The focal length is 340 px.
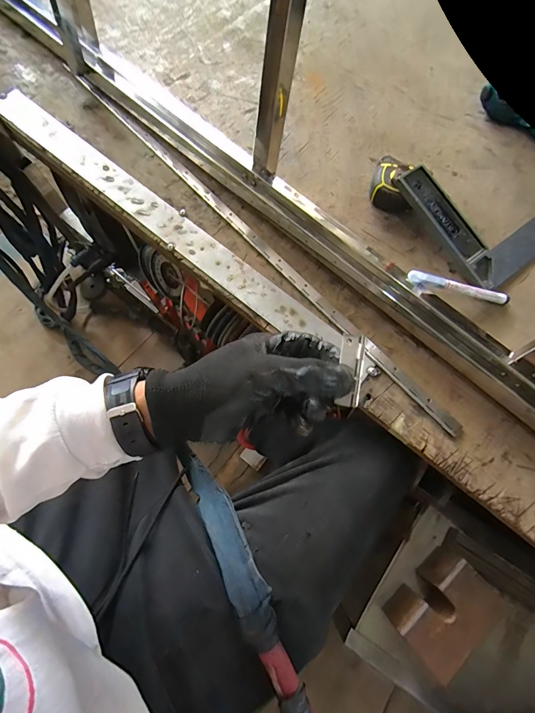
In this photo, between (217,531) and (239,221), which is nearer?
(217,531)

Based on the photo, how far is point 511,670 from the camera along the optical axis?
405 millimetres

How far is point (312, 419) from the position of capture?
26.8cm

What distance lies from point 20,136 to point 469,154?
71.3 cm

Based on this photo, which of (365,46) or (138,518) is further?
(365,46)

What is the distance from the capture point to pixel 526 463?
0.369 metres

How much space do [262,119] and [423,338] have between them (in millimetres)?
328

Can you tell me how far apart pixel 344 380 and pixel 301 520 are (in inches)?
7.75

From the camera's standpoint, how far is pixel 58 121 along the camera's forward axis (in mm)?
533

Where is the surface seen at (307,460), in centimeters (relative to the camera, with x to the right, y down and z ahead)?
(4.8, 12.6, 41.3)

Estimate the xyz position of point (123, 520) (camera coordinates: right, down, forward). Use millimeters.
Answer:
(-174, 198, 412)

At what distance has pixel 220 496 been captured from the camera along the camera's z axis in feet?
1.421

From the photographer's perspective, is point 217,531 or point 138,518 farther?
point 138,518

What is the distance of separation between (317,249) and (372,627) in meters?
0.487

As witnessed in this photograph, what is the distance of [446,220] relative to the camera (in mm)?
447

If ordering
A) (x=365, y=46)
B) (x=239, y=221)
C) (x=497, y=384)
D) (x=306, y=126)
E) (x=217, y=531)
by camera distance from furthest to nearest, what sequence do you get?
(x=365, y=46) → (x=306, y=126) → (x=239, y=221) → (x=497, y=384) → (x=217, y=531)

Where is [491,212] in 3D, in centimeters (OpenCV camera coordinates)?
(32.2, -20.7, 49.1)

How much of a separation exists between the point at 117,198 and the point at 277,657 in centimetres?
57.2

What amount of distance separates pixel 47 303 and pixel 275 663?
120.8 centimetres

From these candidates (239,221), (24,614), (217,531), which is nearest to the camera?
(24,614)

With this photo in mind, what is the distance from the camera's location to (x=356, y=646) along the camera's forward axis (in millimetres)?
411

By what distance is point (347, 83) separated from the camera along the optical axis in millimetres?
587

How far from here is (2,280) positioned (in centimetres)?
122.6
